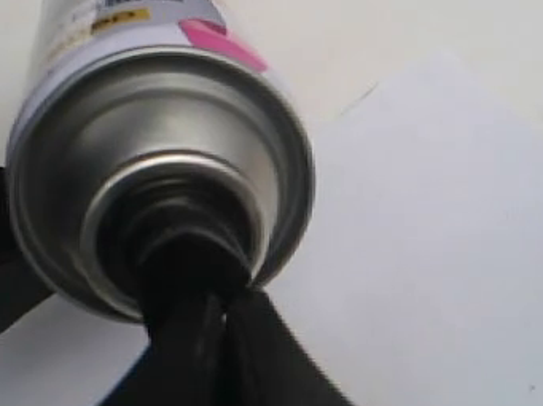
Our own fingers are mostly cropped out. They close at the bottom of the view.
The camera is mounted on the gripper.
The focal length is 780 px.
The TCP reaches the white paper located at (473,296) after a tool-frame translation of 7.7 centimetres to the right, 4.3 centimetres down and 10.3 centimetres forward.
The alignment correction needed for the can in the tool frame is 1.2 centimetres to the left and 3.9 centimetres up.
